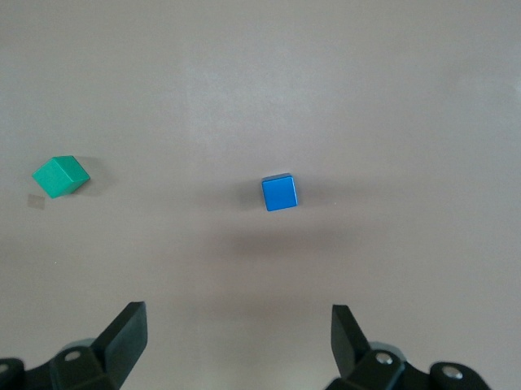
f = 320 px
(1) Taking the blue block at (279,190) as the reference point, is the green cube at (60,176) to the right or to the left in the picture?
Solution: left
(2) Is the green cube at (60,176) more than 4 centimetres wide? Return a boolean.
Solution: True
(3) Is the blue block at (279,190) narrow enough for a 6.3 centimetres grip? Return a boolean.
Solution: True
